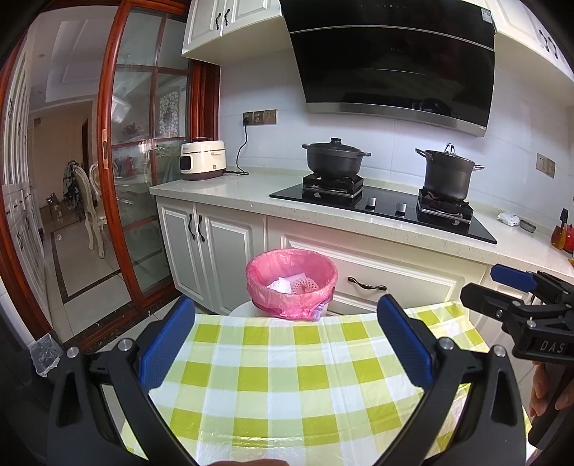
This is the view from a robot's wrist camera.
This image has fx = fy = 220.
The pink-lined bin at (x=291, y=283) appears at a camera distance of 0.660 m.
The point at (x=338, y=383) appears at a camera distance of 0.340 m.
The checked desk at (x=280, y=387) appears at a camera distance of 0.335 m.
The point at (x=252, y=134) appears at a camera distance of 1.302 m.
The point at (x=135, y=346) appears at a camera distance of 0.067 m.
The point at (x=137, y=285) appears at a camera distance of 1.188 m.
